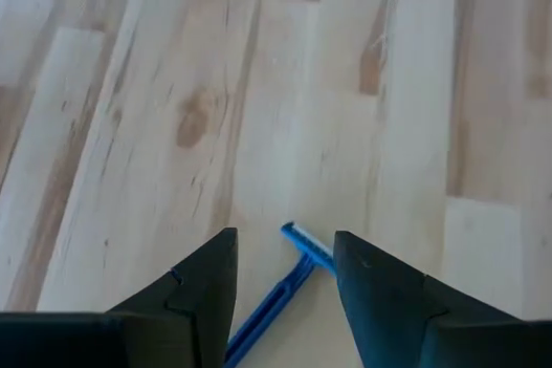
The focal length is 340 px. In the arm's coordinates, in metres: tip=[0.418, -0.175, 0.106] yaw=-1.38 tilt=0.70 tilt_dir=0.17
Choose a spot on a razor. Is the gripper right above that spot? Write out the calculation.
Razor: at (279, 299)
Spot straight below the gripper: (271, 277)
Offset right in the image ≈ 0.004 m
Offset up in the image ≈ -0.012 m
Image right, in the arm's axes = (cos(yaw), sin(yaw)) = (cos(-1.38), sin(-1.38)) = (0.190, -0.982)
Image up, in the arm's axes = (-sin(yaw), cos(yaw)) = (0.982, 0.190)
Move = offset right × image right + offset up × image up = 0.004 × (0.190, -0.982) + (-0.012) × (0.982, 0.190) = (-0.011, -0.006) m
Goal = tip + move = (0.418, -0.175) + (-0.011, -0.006) = (0.407, -0.181) m
Distance to move = √((-0.011)² + (-0.006)²) = 0.013 m
Lined up (within 0.02 m)? 0.013 < 0.02, so yes
